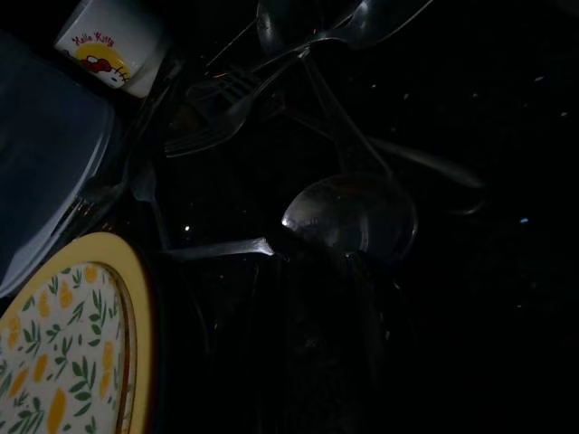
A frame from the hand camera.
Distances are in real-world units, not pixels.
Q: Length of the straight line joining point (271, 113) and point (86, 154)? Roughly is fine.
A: 0.23 m.
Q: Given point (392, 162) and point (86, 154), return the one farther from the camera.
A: Point (86, 154).
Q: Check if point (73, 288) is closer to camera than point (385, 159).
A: No.
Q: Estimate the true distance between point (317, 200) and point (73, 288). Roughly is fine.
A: 0.17 m.
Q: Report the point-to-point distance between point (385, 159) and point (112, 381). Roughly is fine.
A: 0.14 m.
